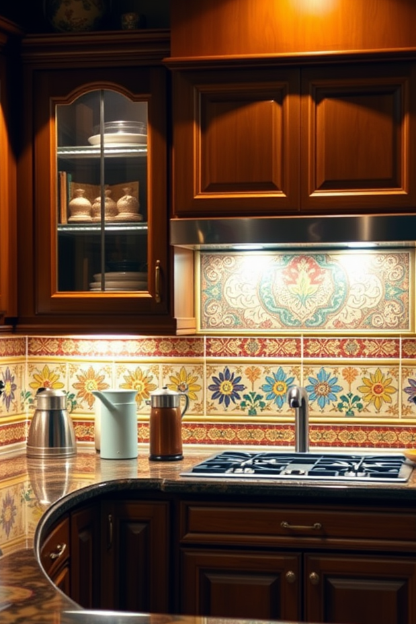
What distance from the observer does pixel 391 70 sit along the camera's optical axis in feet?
12.2

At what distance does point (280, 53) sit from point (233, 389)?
122 cm

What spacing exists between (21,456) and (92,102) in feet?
4.24

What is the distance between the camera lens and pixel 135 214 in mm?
3941

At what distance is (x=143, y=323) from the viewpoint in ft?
12.9

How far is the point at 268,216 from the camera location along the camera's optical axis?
381 centimetres

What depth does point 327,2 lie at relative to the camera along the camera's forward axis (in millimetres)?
3773

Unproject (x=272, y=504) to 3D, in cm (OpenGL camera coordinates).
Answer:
(20, -59, -353)

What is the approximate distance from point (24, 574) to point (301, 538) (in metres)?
1.49

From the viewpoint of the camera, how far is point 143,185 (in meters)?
3.94

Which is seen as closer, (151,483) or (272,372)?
(151,483)

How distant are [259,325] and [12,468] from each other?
1.03 meters

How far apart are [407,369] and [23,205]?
147cm

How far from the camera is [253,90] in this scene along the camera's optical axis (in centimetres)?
381

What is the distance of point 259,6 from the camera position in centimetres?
382

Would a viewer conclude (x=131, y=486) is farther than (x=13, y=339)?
No

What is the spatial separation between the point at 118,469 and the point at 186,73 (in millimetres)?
1328

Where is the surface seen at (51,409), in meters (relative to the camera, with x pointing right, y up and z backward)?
(-0.55, -0.34, -4.03)

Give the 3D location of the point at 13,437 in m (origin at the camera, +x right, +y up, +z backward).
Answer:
(-0.73, -0.47, -4.33)

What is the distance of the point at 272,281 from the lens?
4198mm
